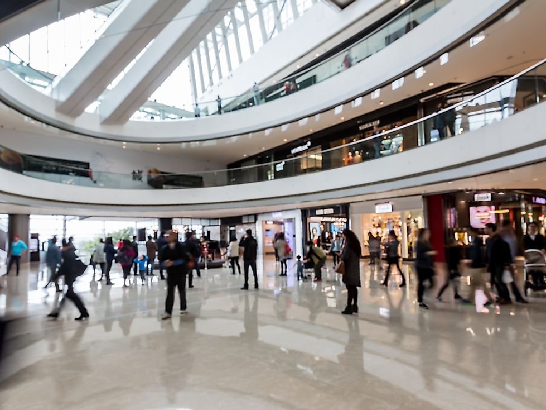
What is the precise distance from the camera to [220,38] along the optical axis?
36.2m

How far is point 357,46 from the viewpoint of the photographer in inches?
686

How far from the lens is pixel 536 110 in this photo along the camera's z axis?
8791 mm

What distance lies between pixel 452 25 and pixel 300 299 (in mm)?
10561

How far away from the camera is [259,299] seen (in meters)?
8.72

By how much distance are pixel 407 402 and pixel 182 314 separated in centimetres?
497

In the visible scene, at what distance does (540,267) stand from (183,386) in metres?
8.31

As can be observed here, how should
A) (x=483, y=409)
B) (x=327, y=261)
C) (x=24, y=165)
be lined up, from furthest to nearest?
(x=327, y=261), (x=24, y=165), (x=483, y=409)

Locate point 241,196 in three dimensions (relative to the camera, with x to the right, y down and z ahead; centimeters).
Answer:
(-189, -49, 2202)

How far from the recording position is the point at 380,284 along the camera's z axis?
35.6ft

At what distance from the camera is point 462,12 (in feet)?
39.2

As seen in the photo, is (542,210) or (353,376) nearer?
(353,376)

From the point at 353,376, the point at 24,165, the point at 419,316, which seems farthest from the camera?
the point at 24,165

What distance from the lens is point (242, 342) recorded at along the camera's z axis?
525cm

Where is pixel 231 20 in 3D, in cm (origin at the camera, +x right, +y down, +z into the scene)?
(-376, -1670, 3308)

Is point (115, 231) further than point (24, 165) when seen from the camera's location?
Yes

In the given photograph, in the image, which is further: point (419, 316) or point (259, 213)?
point (259, 213)

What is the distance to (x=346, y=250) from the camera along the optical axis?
693cm

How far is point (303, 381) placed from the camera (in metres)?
3.77

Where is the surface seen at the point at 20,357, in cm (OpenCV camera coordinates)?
(-333, 202, 480)

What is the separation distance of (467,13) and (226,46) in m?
26.8

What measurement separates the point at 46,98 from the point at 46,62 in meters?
2.50

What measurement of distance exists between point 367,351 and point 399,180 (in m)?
10.6
